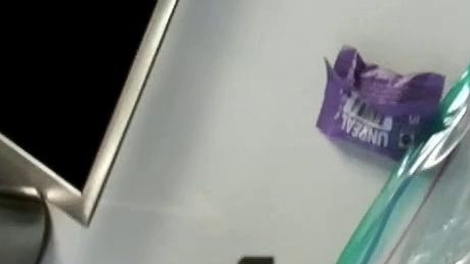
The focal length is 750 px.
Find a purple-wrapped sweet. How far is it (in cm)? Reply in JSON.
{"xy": [379, 111], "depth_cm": 36.9}
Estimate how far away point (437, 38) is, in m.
0.377
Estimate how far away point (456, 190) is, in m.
0.357
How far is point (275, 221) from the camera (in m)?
0.421
